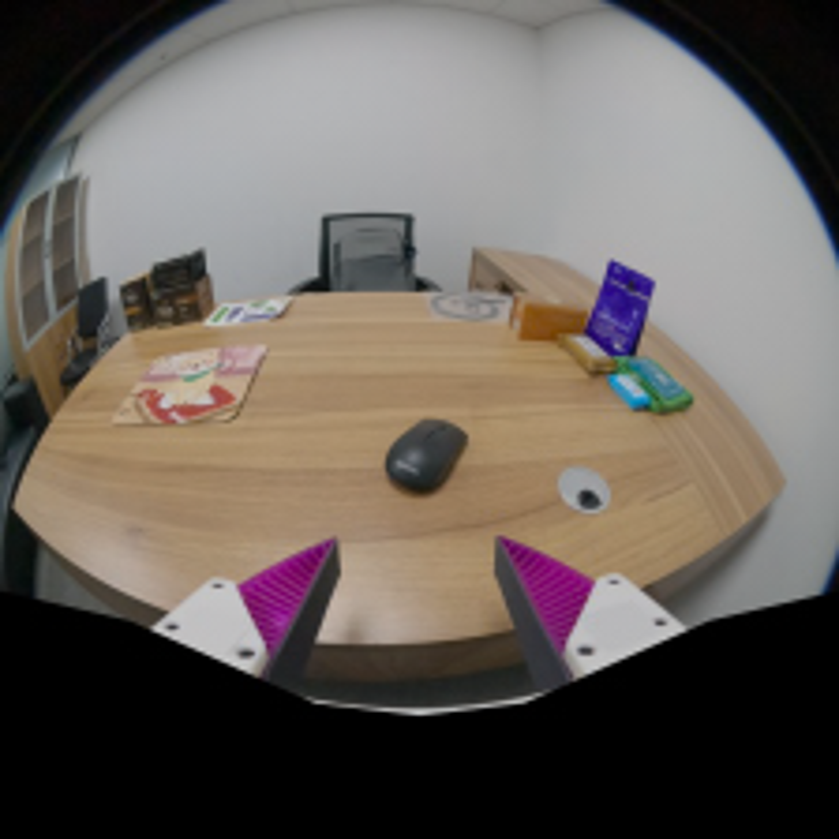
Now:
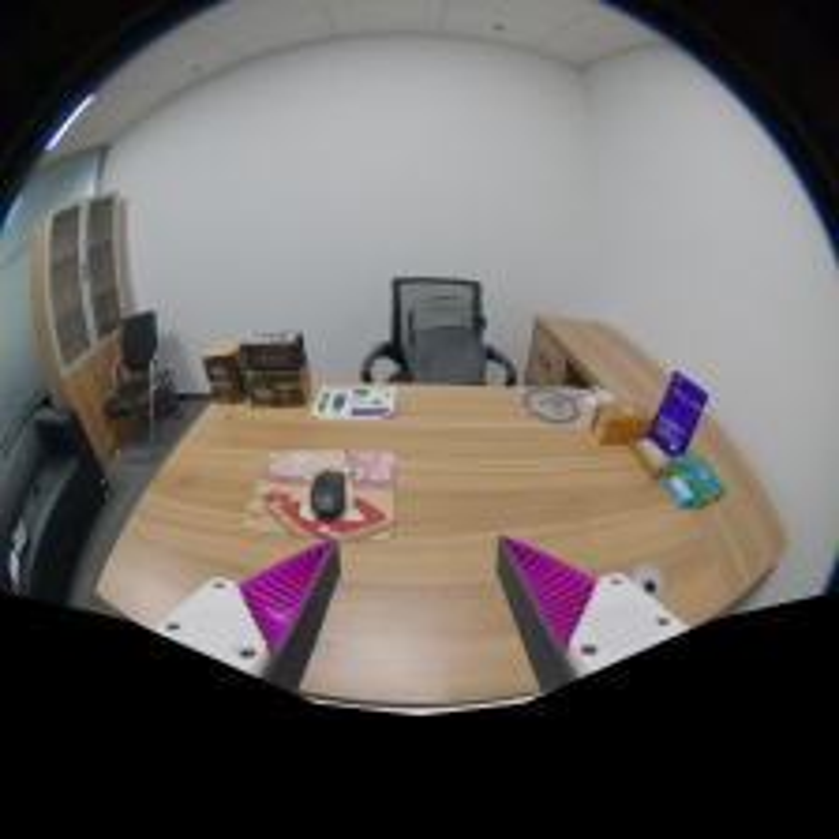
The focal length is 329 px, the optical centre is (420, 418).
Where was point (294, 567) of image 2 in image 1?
on the gripper
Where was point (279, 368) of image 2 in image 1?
[178, 284]
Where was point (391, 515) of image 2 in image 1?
[241, 397]
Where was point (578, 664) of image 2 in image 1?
on the gripper
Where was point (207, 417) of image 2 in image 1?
[120, 344]
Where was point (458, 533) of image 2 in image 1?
[309, 414]
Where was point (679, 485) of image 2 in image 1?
[628, 383]
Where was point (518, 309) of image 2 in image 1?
[460, 247]
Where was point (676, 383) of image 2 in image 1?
[613, 274]
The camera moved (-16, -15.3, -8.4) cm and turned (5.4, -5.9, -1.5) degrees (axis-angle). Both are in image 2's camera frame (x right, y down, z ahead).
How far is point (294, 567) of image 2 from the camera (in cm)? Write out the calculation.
Same point in image 1: it moves with the camera, so can't triangulate
Depth ≈ 12.3 cm
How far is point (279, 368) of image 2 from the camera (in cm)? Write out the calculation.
Same point in image 1: (178, 284)
Lens distortion: too large to triangulate
Depth ≈ 71.8 cm
